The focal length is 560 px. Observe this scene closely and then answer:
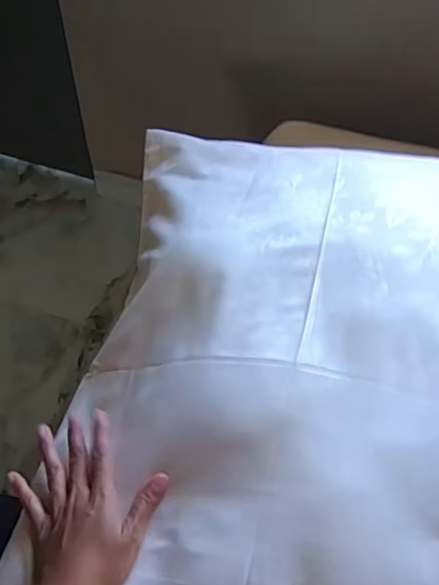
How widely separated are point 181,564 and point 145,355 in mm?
187

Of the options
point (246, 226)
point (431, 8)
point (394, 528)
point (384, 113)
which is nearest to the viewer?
point (394, 528)

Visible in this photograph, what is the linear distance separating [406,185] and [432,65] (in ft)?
1.70

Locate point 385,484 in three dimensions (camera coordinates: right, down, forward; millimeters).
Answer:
(126, 149, 433)

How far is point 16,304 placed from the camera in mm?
1172

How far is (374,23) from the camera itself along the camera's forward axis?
0.94m

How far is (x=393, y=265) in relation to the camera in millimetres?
512

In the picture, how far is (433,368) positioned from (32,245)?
98.7 cm

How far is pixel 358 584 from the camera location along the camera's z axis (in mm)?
406

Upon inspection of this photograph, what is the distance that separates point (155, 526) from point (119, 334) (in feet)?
0.62

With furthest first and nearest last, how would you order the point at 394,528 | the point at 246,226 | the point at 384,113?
the point at 384,113
the point at 246,226
the point at 394,528

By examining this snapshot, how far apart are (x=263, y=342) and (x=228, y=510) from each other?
13.9cm

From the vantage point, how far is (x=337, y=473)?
17.09 inches

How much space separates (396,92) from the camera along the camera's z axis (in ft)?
3.34

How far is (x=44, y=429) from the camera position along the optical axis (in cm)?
48.8

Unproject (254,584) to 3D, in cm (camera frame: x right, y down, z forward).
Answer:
(2.5, 21.3, 40.1)

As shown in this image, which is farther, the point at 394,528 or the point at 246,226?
the point at 246,226

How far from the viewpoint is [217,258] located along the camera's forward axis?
532mm

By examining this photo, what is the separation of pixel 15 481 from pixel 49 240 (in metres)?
0.86

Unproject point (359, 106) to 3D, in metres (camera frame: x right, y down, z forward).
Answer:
(0.245, -0.326, 1.030)

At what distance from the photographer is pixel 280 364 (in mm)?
467

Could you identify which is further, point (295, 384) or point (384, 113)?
point (384, 113)
